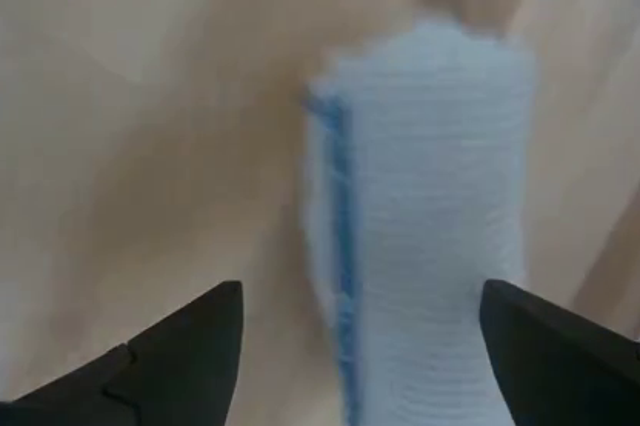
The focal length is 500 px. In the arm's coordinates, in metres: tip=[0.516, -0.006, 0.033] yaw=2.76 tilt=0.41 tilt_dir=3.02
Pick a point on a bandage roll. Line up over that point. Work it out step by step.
Bandage roll: at (426, 234)
Going straight down, the gripper lands at: (334, 275)
Error right in the picture ≈ 0.018 m
Error up in the picture ≈ 0.012 m
Picture right, in the arm's axes = (cos(yaw), sin(yaw)) = (cos(2.76), sin(2.76)) = (-0.928, 0.372)
Picture up, in the arm's axes = (-sin(yaw), cos(yaw)) = (-0.372, -0.928)
Move = error right * picture right + error up * picture up = 0.018 * (-0.928, 0.372) + 0.012 * (-0.372, -0.928) = (-0.021, -0.004) m
Goal = tip + move = (0.516, -0.006) + (-0.021, -0.004) = (0.495, -0.010) m
Length of the move = sqrt((-0.021)^2 + (-0.004)^2) = 0.021 m
Already lined up (within 0.02 m)? 0.021 >= 0.02, so no
